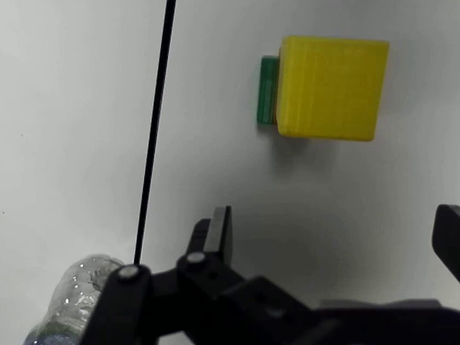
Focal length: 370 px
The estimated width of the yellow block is 50 mm.
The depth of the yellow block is 181 mm.
